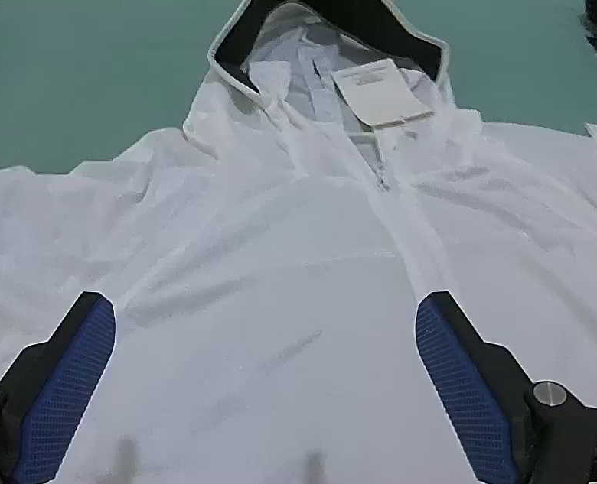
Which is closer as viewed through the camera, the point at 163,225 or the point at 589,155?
the point at 163,225

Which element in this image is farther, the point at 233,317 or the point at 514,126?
the point at 514,126

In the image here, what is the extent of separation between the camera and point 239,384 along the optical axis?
237mm

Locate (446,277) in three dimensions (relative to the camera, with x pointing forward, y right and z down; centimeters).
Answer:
(29.1, 9.4, 2.4)

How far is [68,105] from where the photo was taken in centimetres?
35.9

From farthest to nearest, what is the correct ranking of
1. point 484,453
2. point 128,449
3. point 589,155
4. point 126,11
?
point 126,11, point 589,155, point 128,449, point 484,453

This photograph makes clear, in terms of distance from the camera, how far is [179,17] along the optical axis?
471 mm

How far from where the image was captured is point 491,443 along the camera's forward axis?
0.076 metres

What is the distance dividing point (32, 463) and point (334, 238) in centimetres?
24.7

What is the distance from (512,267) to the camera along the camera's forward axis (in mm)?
301

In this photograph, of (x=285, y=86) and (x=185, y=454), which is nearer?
(x=185, y=454)

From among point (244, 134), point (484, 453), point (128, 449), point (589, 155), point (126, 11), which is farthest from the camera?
point (126, 11)

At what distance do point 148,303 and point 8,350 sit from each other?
3.42 inches

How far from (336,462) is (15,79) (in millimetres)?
423

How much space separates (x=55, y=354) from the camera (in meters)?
0.084

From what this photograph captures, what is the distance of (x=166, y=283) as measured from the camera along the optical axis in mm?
264

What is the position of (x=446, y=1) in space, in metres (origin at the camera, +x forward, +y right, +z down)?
(0.582, 0.216, -0.332)

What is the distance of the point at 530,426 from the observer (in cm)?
7.2

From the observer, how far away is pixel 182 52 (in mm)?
424

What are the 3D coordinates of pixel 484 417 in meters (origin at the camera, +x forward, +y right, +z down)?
(0.080, 0.035, 0.034)

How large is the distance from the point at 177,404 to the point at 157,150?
0.603ft

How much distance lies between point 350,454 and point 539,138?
0.331m
